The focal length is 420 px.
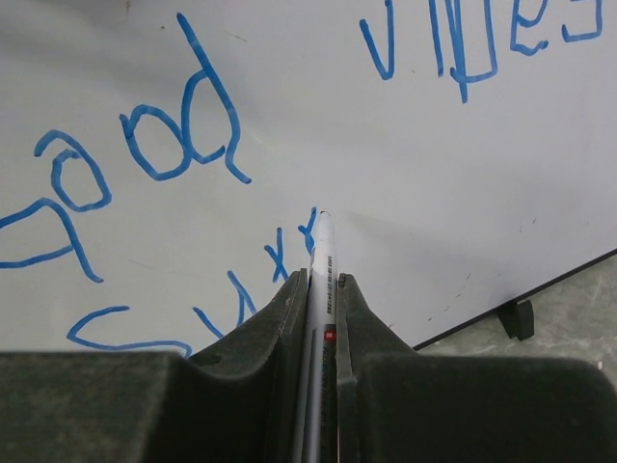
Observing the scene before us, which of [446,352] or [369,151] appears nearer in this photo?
[369,151]

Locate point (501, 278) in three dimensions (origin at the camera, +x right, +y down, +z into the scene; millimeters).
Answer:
(145, 35, 303)

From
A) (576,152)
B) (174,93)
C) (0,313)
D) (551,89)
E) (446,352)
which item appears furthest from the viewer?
(446,352)

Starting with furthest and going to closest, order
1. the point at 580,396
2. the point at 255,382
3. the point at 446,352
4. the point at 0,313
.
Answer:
the point at 446,352 > the point at 0,313 > the point at 255,382 > the point at 580,396

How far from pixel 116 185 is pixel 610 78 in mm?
279

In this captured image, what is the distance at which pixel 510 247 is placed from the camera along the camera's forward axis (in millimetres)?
288

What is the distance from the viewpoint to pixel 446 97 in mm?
211

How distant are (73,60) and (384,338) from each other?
0.15m

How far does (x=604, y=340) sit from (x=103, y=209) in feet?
1.21

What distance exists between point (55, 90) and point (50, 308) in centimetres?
10.5

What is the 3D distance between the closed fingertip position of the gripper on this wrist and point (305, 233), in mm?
81

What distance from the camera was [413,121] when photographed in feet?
0.69

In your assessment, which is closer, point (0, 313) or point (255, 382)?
point (255, 382)

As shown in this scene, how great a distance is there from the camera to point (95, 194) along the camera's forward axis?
186 mm

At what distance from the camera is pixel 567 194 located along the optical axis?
0.913ft

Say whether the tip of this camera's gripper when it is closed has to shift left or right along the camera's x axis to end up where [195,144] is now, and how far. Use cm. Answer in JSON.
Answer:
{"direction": "left", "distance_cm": 5.5}

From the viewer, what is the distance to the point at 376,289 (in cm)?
26.7

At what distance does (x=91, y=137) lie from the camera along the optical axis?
0.17 m

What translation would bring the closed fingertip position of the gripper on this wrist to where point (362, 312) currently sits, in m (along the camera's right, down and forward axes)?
(0.008, 0.002, -0.045)

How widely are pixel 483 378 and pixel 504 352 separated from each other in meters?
0.34

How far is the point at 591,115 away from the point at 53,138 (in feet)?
0.95

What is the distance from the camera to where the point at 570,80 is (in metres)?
0.23

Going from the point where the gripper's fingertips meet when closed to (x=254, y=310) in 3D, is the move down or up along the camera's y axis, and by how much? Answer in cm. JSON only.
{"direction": "down", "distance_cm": 2.7}

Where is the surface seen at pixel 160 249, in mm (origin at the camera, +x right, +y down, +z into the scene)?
(-71, 9, 208)

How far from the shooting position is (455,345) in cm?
32.8

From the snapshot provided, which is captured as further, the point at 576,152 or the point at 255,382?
the point at 576,152

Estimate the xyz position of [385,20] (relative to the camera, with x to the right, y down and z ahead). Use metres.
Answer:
(0.034, -0.093, 0.181)
